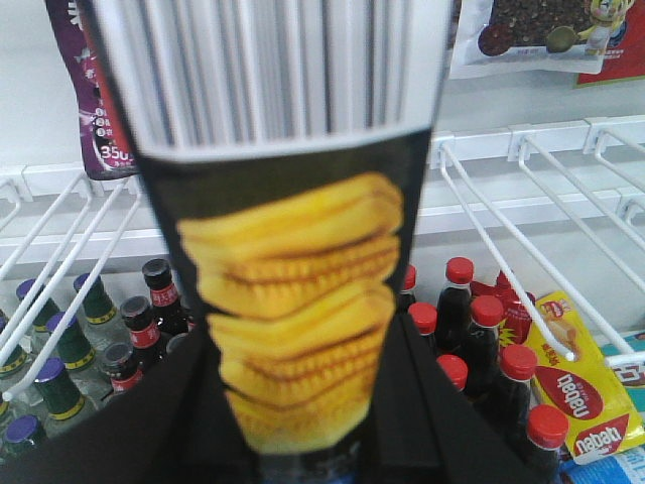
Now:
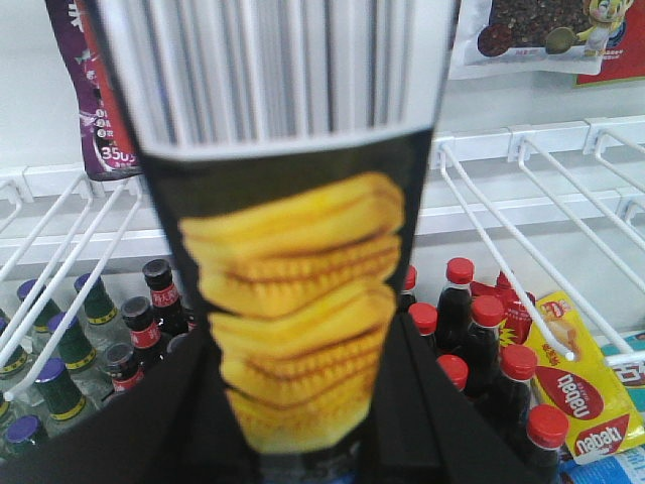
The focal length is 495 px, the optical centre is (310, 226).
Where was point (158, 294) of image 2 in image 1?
[158, 294]
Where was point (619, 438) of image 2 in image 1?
[618, 438]
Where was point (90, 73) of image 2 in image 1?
[89, 71]
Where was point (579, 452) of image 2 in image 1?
[579, 452]
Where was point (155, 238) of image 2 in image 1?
[154, 237]
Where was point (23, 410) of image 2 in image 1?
[22, 410]
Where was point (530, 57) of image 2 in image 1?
[531, 57]
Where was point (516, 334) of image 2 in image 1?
[516, 333]
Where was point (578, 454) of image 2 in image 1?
[578, 454]
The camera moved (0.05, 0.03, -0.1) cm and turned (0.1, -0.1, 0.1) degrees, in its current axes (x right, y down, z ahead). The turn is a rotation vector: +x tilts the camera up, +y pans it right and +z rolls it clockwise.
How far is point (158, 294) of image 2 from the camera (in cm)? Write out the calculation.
Match in image 1: (158, 294)
Lens distortion: small
With the camera's turn undone = (158, 294) rotated by (-0.1, 0.1, -0.1) degrees = (159, 295)
Disparity in x = 159 − 158 = 1 px, too small to triangulate
Estimated depth ≈ 60.1 cm
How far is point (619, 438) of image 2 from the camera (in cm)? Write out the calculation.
Match in image 1: (618, 438)
Lens distortion: small
With the camera's turn undone = (618, 438) rotated by (-0.1, 0.1, -0.1) degrees = (620, 439)
Disparity in x = 620 − 619 = 1 px, too small to triangulate
Estimated depth ≈ 55.0 cm
